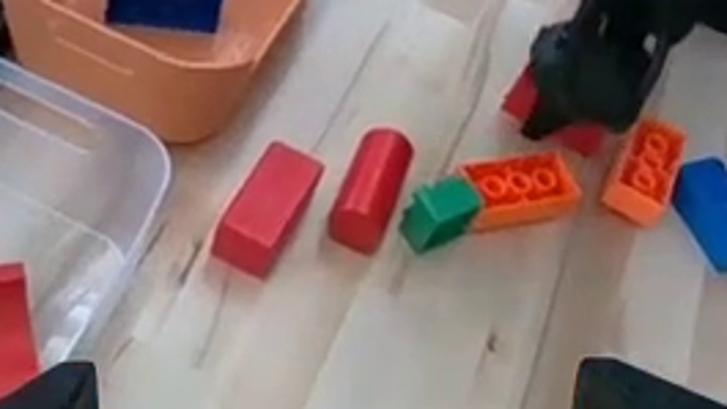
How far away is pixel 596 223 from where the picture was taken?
0.527 metres

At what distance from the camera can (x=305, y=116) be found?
0.508m

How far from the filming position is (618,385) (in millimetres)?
100

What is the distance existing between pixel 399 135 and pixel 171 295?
5.86 inches

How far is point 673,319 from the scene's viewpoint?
0.503 metres

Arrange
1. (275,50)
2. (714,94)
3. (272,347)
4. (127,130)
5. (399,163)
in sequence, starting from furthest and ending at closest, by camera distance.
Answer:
(714,94) > (275,50) > (399,163) > (272,347) > (127,130)

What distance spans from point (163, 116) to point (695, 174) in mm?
313

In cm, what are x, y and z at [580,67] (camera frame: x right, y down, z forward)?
(10.0, -6.4, 44.0)

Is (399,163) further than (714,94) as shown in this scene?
No

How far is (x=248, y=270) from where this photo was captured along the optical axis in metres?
0.437

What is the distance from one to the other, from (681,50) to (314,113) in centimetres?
27.8

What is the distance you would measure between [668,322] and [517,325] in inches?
3.55

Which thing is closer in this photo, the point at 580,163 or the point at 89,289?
the point at 89,289

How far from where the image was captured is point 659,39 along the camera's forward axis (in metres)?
0.453

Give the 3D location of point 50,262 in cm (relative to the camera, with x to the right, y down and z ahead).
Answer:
(-15.0, 2.7, 40.8)

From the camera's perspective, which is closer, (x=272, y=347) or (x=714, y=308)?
(x=272, y=347)

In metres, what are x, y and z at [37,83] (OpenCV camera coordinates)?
(-0.142, -0.052, 0.373)

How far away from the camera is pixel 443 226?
46.3cm

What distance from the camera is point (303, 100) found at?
514 mm

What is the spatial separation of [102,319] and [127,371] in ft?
0.086

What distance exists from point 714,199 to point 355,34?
9.10 inches

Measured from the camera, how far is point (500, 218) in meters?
0.490

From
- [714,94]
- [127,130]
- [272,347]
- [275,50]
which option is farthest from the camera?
[714,94]
